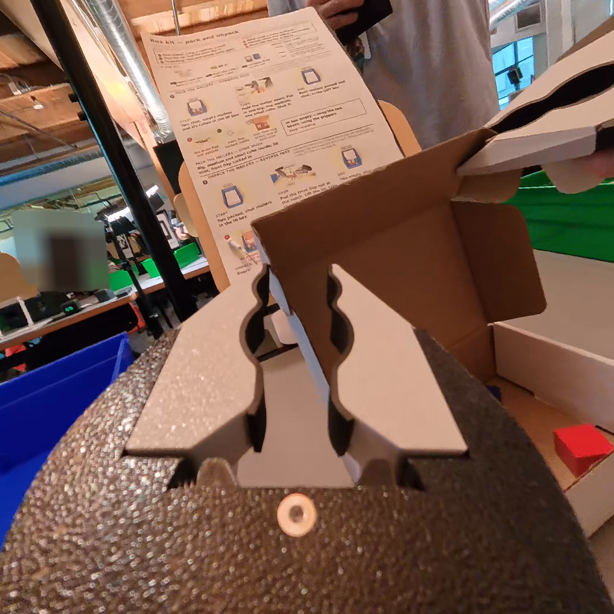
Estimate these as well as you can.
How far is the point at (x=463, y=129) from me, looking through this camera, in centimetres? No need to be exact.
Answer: 71 cm
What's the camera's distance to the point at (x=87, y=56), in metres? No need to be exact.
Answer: 3.24 m
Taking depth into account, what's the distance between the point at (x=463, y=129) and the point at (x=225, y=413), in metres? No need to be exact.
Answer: 0.86 m
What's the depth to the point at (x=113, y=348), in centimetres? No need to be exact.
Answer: 41 cm
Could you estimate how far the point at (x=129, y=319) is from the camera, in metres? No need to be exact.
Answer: 2.00 m
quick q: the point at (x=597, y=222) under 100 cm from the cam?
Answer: yes
